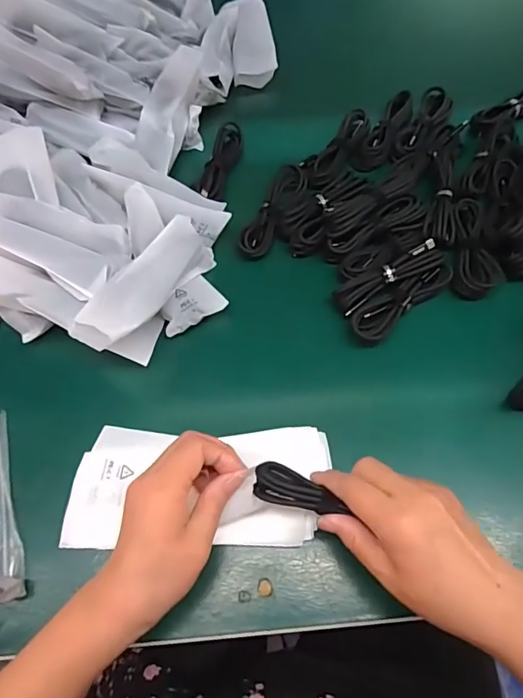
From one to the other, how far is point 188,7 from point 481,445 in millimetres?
630

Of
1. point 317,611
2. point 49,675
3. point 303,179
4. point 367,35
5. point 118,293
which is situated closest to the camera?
point 49,675

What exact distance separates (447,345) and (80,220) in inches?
13.95

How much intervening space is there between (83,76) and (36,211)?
16.9 cm

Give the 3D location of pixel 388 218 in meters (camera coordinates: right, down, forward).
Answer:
(0.124, -0.128, 0.469)

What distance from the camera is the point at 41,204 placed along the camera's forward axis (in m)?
0.442

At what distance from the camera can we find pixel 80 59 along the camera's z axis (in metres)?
0.524

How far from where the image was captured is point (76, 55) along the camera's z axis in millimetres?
528

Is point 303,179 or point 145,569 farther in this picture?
point 303,179

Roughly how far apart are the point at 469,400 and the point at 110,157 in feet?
1.381

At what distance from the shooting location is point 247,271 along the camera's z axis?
0.458 m

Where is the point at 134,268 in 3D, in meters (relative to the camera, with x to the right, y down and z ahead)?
(-0.108, -0.069, 0.410)

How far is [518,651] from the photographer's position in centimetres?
26.0

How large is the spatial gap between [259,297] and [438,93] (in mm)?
343

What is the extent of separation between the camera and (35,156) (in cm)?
45.7

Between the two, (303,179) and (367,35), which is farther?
(367,35)

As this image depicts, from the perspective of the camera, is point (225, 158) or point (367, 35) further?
point (367, 35)

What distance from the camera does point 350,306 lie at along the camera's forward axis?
43.8cm

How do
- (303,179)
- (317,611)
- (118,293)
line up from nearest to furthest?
1. (317,611)
2. (118,293)
3. (303,179)

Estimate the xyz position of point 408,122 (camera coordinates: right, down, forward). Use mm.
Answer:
(168, -258, 546)

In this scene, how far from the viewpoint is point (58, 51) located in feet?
1.753

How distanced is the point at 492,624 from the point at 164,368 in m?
0.307

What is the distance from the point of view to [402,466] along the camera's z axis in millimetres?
415
